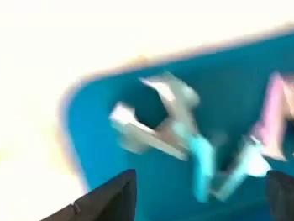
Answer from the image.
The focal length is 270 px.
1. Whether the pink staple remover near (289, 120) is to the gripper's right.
Yes.
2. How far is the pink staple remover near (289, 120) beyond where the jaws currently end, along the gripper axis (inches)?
3.3 inches more.
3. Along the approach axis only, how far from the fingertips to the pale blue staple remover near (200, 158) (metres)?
The pale blue staple remover near (200, 158) is 0.056 metres ahead.
